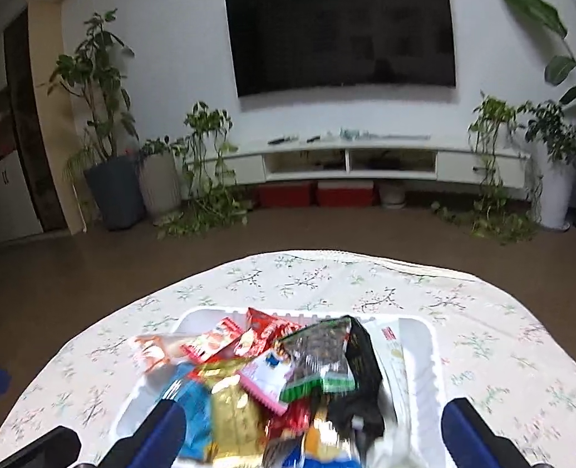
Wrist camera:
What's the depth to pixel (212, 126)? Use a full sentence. Relative to the camera, pixel (212, 126) sits at a depth of 1.99 m.
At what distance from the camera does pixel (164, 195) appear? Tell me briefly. By my estimate, pixel (164, 195) is 2.21 m from the camera.
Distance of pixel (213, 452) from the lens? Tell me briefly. The camera sees pixel (213, 452) at a depth of 0.22 m.
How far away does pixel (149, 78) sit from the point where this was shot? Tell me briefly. The camera is separated from pixel (149, 78) by 2.17 m.
